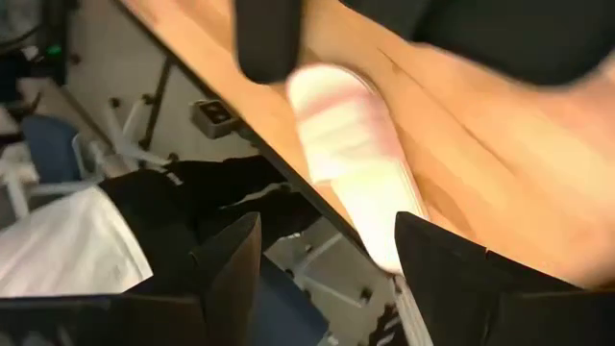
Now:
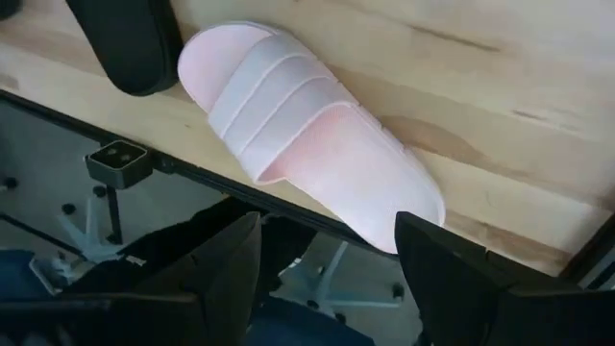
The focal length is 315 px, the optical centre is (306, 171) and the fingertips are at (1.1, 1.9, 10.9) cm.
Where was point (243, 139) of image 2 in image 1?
[320, 152]
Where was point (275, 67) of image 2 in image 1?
[362, 117]
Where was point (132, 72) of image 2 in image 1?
[255, 65]
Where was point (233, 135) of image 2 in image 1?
[313, 146]
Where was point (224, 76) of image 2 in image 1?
[322, 100]
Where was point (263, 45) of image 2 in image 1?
[360, 99]
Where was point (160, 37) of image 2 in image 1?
[290, 50]
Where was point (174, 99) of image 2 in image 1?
[274, 92]
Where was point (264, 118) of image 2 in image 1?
[341, 145]
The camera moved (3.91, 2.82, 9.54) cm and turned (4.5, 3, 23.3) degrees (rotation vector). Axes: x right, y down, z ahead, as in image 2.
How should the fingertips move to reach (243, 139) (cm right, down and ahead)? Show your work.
Match in image 1: (320, 152)
Lens distortion: small
Corrected for the turn = (320, 152) rotated by (-4.5, -3, -23.3) degrees = (300, 175)
Shift in x = 300 − 243 = 57 px
Pixels from centre = 300 − 306 = -6 px
Depth = (focal length × move right − pixels from centre × move ahead) ÷ shift = (315 × 3.91 − (-6) × 9.54) ÷ 57 = (1231.65 − (-57.24)) ÷ 57 = 1288.89 ÷ 57 = 22.6 cm
Right of the camera = (x − centre x) × depth ÷ focal length = (243 − 306) × 22.6 ÷ 315 = -4.5 cm
Down from the camera = (y − centre y) × depth ÷ focal length = (139 − 171) × 22.6 ÷ 315 = -2.3 cm
From the fingertips = (right, down, depth) − fingertips = (-4.5, -2.3, 22.6) − (1.1, 1.9, 10.9) = (-5.6, -4.2, 11.7) cm
Would closing now pinch that exact spot? no
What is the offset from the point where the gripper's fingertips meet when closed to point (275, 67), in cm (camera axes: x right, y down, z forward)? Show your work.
Match in image 1: (362, 117)
Lens distortion: small
Corrected for the turn = (362, 117) rotated by (-4.5, -3, -23.3) degrees = (325, 128)
Shift in y = 128 − 67 = 61 px
Pixels from centre = 128 − 171 = -43 px
Depth = (focal length × move down − pixels from centre × move ahead) ÷ shift = (315 × 2.82 − (-43) × 9.54) ÷ 61 = (888.3 − (-410.22)) ÷ 61 = 1298.52 ÷ 61 = 21.3 cm
Right of the camera = (x − centre x) × depth ÷ focal length = (275 − 306) × 21.3 ÷ 315 = -2.1 cm
Down from the camera = (y − centre y) × depth ÷ focal length = (67 − 171) × 21.3 ÷ 315 = -7.0 cm
From the fingertips = (right, down, depth) − fingertips = (-2.1, -7.0, 21.3) − (1.1, 1.9, 10.9) = (-3.2, -8.9, 10.4) cm
Would closing now pinch that exact spot? no
